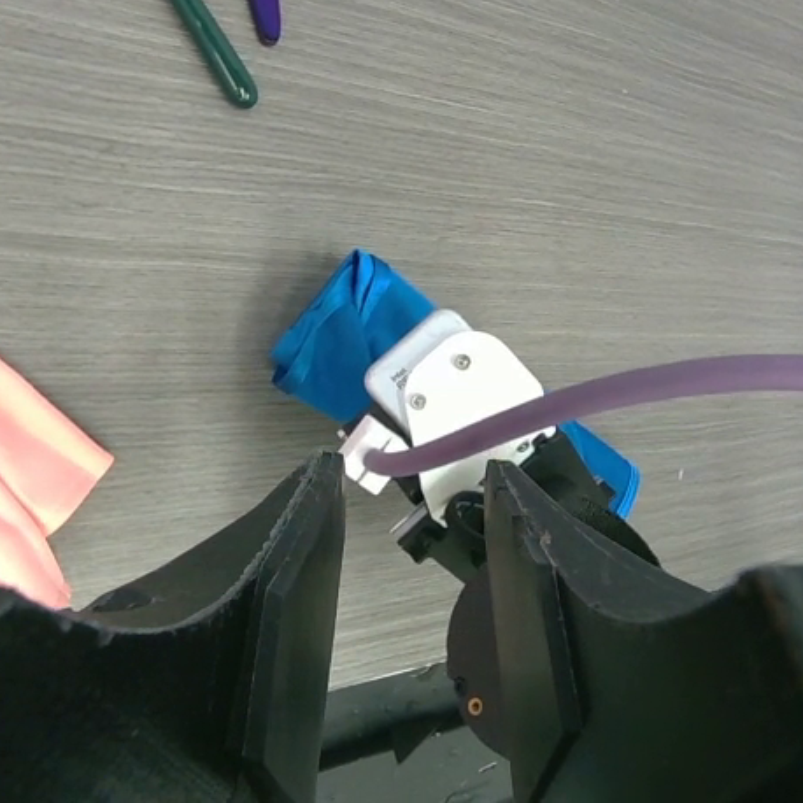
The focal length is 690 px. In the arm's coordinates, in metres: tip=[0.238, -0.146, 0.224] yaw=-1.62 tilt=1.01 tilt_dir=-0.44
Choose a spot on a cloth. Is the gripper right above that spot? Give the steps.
Cloth: at (365, 307)
Going straight down, the gripper lands at: (186, 434)
Error right in the image ≈ 0.070 m
Error up in the image ≈ 0.060 m
Image right, in the arm's axes = (cos(yaw), sin(yaw)) = (cos(-1.62), sin(-1.62)) = (-0.049, -0.999)
Image up, in the arm's axes = (-sin(yaw), cos(yaw)) = (0.999, -0.049)
Move = error right × image right + error up × image up = 0.070 × (-0.049, -0.999) + 0.060 × (0.999, -0.049) = (0.057, -0.073) m
Goal = tip + move = (0.238, -0.146) + (0.057, -0.073) = (0.295, -0.219) m
Distance to move = √(0.057² + (-0.073)²) = 0.093 m
Lined up (within 0.02 m)? 0.093 ≥ 0.02, so no
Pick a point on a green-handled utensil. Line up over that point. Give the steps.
Green-handled utensil: at (209, 39)
Going straight down, the gripper lands at: (186, 434)
Error right in the image ≈ 0.004 m
Error up in the image ≈ 0.186 m
Image right, in the arm's axes = (cos(yaw), sin(yaw)) = (cos(-1.62), sin(-1.62)) = (-0.049, -0.999)
Image up, in the arm's axes = (-sin(yaw), cos(yaw)) = (0.999, -0.049)
Move = error right × image right + error up × image up = 0.004 × (-0.049, -0.999) + 0.186 × (0.999, -0.049) = (0.186, -0.013) m
Goal = tip + move = (0.238, -0.146) + (0.186, -0.013) = (0.424, -0.159) m
Distance to move = √(0.186² + (-0.013)²) = 0.186 m
Lined up before moving (within 0.02 m)? 0.186 ≥ 0.02, so no
